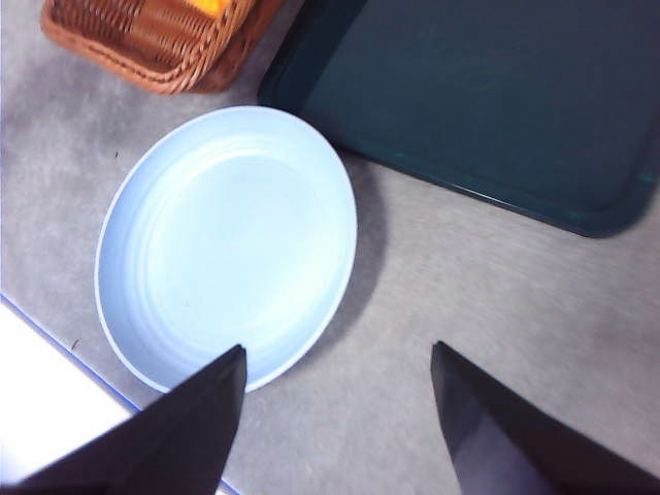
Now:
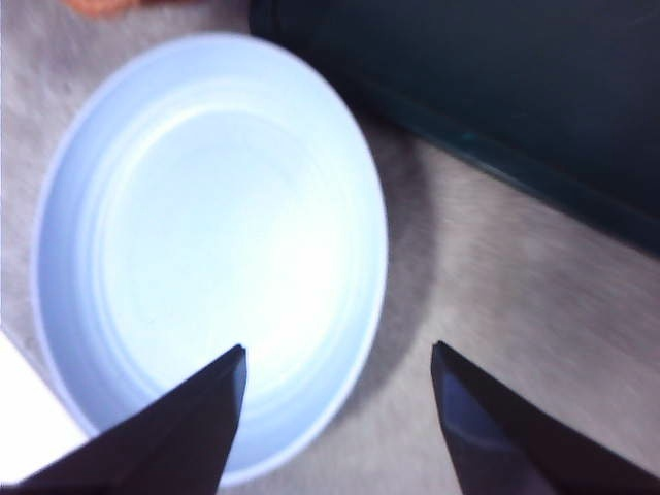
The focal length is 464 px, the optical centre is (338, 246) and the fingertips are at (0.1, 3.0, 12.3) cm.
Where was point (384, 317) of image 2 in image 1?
[356, 271]
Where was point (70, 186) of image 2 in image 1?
[124, 215]
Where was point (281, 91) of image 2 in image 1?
[284, 140]
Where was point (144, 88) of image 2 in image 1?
[186, 144]
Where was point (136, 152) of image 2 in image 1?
[175, 189]
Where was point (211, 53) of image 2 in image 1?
[237, 118]
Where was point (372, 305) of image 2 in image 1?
[346, 268]
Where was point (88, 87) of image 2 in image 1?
[133, 152]
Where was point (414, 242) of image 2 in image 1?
[372, 222]
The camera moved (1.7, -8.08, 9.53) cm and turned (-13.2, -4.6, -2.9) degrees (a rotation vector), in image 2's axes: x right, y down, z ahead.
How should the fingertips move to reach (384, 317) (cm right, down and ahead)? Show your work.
Same point in image 1: (356, 271)
Lens distortion: small
With the camera's turn undone = (356, 271) rotated by (13.2, 4.6, 2.9) degrees = (396, 165)
Disparity in y = 165 - 317 = -152 px
Pixels from centre = 165 - 246 = -81 px
Depth = (focal length * move down - pixels from centre * move ahead) / disparity = (464 * (-8.08) - (-81) * 9.53) / (-152) = (-3749.12 - (-771.93)) / (-152) = -2977.19 / (-152) = 19.6 cm
Right of the camera = (x - centre x) * depth / focal length = (384 - 338) * 19.6 / 464 = 1.9 cm
Down from the camera = (y - centre y) * depth / focal length = (317 - 246) * 19.6 / 464 = 3.0 cm
From the fingertips = (right, down, depth) - fingertips = (1.9, 3.0, 19.6) - (0.1, 3.0, 12.3) = (1.8, 0.0, 7.3) cm
Would the fingertips close on that exact spot? no
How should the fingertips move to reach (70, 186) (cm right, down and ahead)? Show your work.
Same point in image 1: (124, 215)
Lens distortion: small
With the camera's turn undone = (124, 215) rotated by (13.2, 4.6, 2.9) degrees = (164, 97)
Disparity in x = 164 - 70 = 94 px
Pixels from centre = 164 - 338 = -174 px
Depth = (focal length * move right - pixels from centre * move ahead) / disparity = (464 * 1.7 - (-174) * 9.53) / 94 = (788.8 - (-1658.22)) / 94 = 2447.02 / 94 = 26.0 cm
Right of the camera ≈ -14.8 cm
Down from the camera ≈ -3.3 cm
From the fingertips = (right, down, depth) - fingertips = (-14.8, -3.3, 26.0) - (0.1, 3.0, 12.3) = (-14.9, -6.3, 13.7) cm
Would the fingertips close on that exact spot? no
